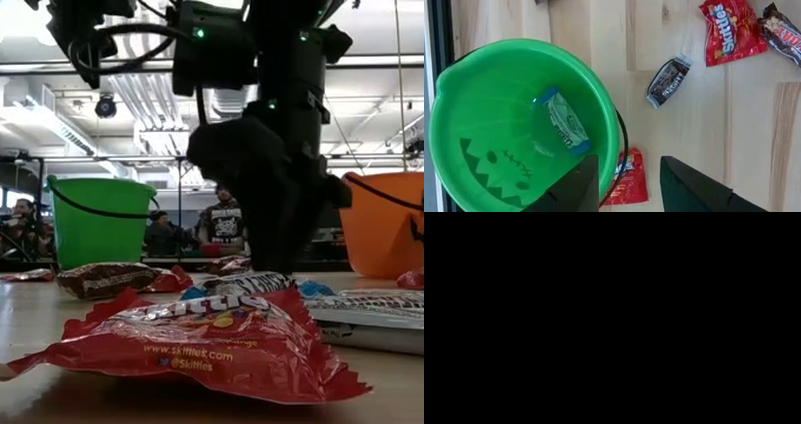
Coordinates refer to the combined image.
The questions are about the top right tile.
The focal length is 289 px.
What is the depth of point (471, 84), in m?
0.267
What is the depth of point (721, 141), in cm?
35.5
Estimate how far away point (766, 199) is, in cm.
35.6
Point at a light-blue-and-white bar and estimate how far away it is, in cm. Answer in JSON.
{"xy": [562, 122], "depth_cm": 34.9}
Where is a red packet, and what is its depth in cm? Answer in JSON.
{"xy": [628, 181], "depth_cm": 36.5}
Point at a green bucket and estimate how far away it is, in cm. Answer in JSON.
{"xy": [517, 124], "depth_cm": 36.4}
